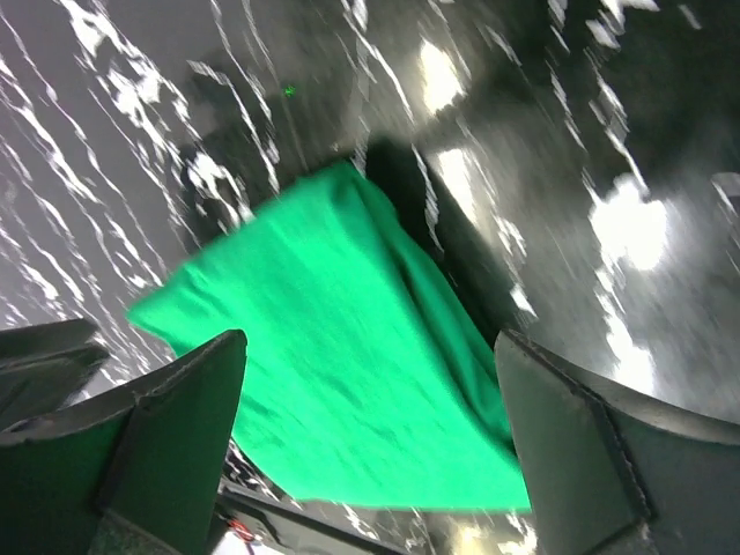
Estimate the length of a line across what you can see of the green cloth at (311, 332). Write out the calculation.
Actual size ~ 19.5 cm
Opposite edges: (238, 230), (438, 508)
Size in pixels = sqrt((438 - 238)**2 + (508 - 230)**2) = 342 px
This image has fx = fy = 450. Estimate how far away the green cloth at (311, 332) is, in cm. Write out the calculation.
Distance = focal length * actual size / size in pixels = 450 * 19.5 / 342 = 25.7 cm
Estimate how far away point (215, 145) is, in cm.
22.3
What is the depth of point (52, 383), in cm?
23.0
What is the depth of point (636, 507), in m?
0.07
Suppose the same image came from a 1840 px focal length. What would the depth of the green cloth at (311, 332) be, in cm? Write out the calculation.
Distance = focal length * actual size / size in pixels = 1840 * 19.5 / 342 = 104.9 cm
